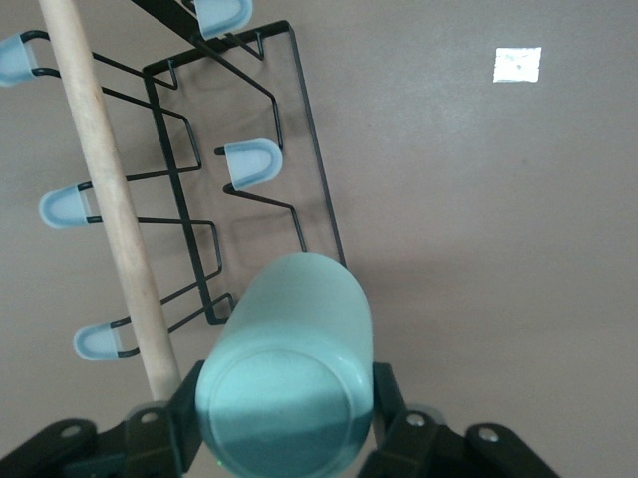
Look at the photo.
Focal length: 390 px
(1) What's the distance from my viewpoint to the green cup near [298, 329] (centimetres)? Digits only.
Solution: 11.6
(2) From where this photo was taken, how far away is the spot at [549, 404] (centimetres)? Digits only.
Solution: 31.3
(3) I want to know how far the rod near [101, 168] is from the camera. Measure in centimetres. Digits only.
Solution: 15.7
